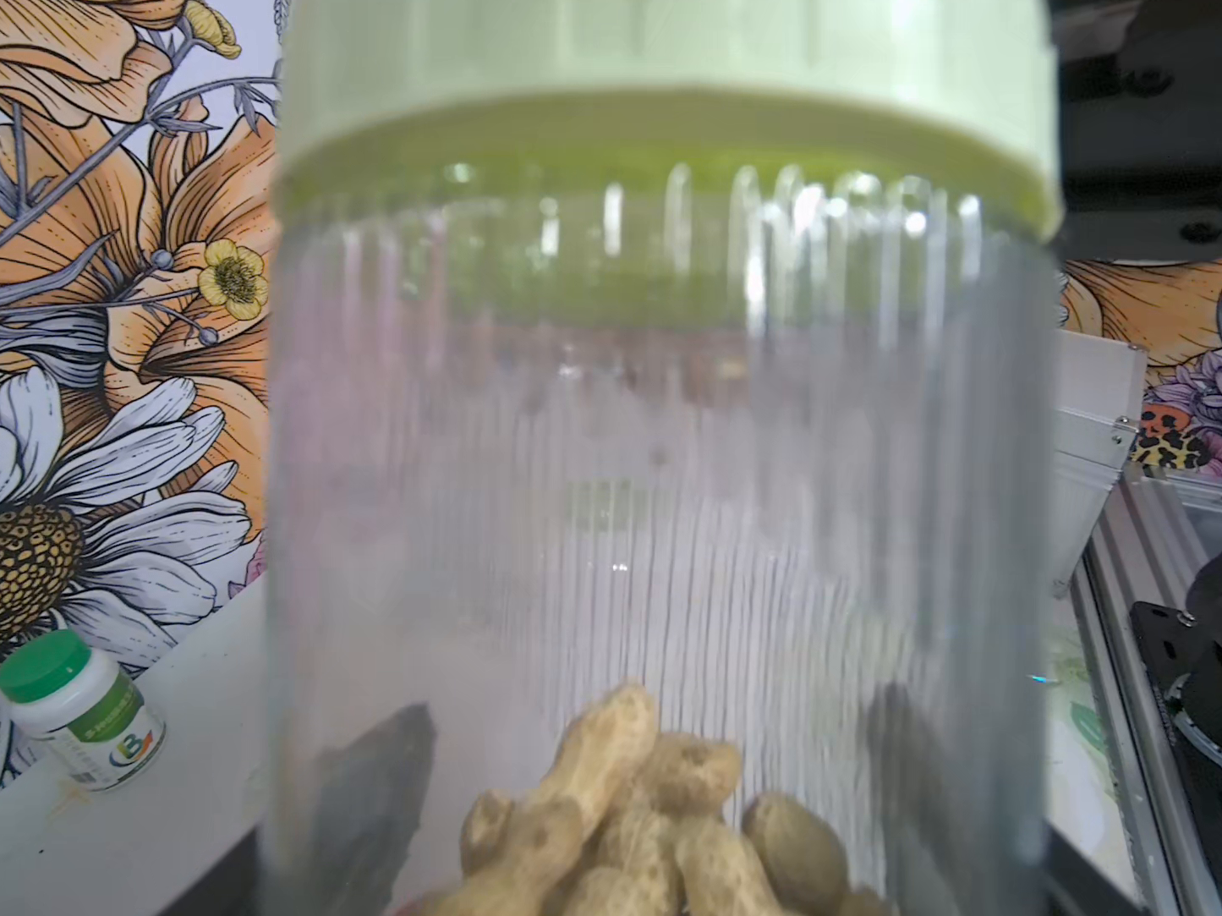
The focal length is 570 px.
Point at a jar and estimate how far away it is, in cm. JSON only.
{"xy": [79, 709], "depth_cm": 36.1}
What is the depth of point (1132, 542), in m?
0.540
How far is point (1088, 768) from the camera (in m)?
0.381
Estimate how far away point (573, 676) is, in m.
0.076
